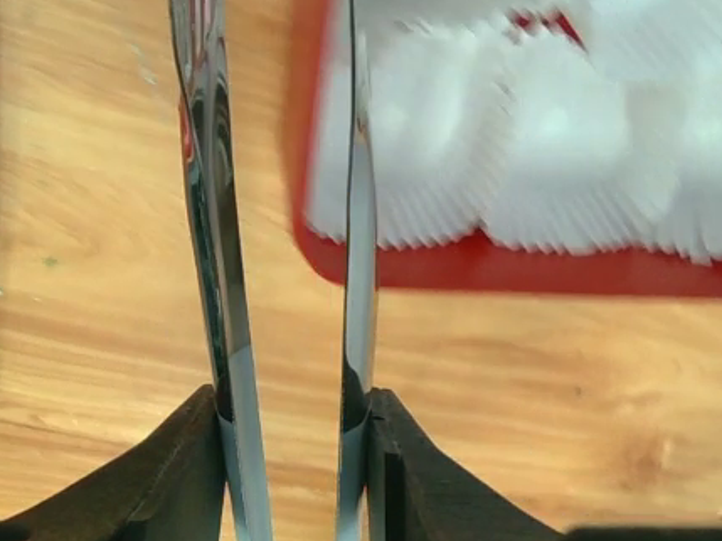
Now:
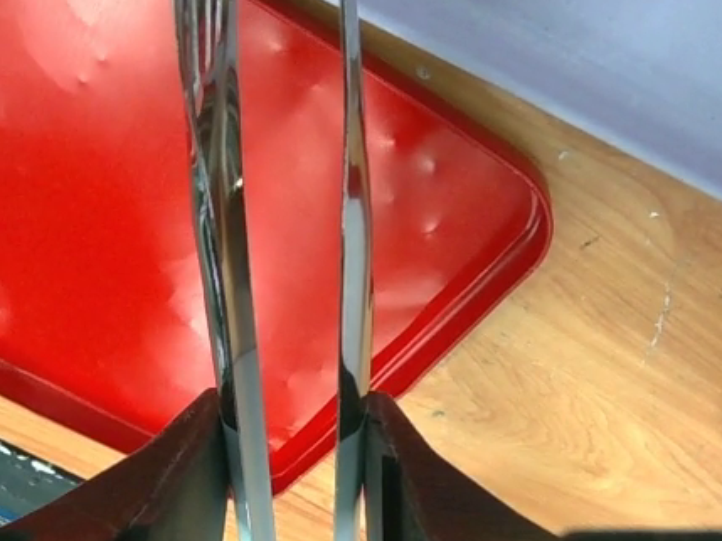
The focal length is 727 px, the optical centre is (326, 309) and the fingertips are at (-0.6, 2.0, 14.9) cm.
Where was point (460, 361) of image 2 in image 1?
[25, 192]
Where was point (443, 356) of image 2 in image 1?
out of view
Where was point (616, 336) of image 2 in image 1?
[124, 105]
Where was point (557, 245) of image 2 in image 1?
[5, 28]
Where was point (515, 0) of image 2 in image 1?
out of view
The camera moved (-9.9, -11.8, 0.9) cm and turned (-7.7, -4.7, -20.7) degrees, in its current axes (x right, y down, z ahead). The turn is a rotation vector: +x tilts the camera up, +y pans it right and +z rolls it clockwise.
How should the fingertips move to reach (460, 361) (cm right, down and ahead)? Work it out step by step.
Same point in image 1: (25, 192)
Lens distortion: small
Corrected for the turn = (25, 192) rotated by (7.7, 4.7, 20.7) degrees = (159, 5)
Parallax in y = 5 - 361 = -356 px
Pixels from centre = 5 - 309 = -304 px
Depth = (focal length * move down - pixels from centre * move ahead) / parallax = (727 * (-11.8) - (-304) * 0.9) / (-356) = (-8578.6 - (-273.6)) / (-356) = -8305 / (-356) = 23.3 cm
Right of the camera = (x - centre x) * depth / focal length = (460 - 326) * 23.3 / 727 = 4.3 cm
Down from the camera = (y - centre y) * depth / focal length = (361 - 309) * 23.3 / 727 = 1.7 cm
From the fingertips = (right, down, depth) - fingertips = (4.3, 1.7, 23.3) - (-0.6, 2.0, 14.9) = (4.9, -0.3, 8.4) cm
Between the fingers? no
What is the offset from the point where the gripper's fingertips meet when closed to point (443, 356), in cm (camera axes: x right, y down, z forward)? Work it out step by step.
Same point in image 1: out of view, so can't triangulate
Estimated depth: about 21.5 cm
Right of the camera = (x - centre x) * depth / focal length = (443 - 326) * 21.5 / 727 = 3.5 cm
Down from the camera = (y - centre y) * depth / focal length = (356 - 309) * 21.5 / 727 = 1.4 cm
From the fingertips = (right, down, depth) - fingertips = (3.5, 1.4, 21.5) - (-0.6, 2.0, 14.9) = (4.1, -0.6, 6.6) cm
Between the fingers? no
